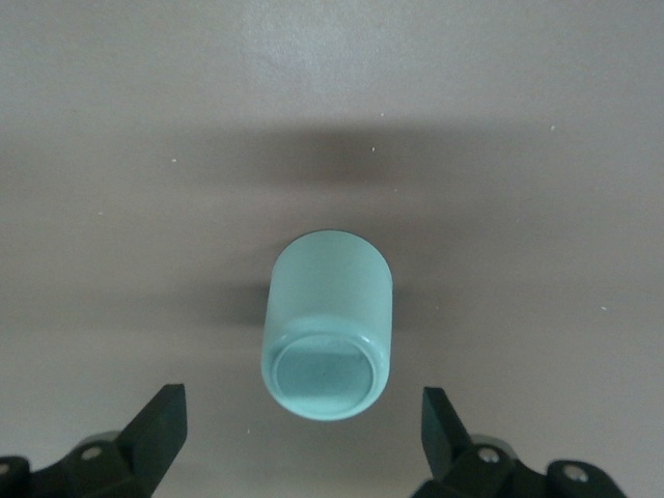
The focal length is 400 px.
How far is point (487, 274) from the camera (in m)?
0.240
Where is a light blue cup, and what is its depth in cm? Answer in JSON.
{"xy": [328, 321], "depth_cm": 16.6}
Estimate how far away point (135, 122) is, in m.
0.216
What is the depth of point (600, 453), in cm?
29.0
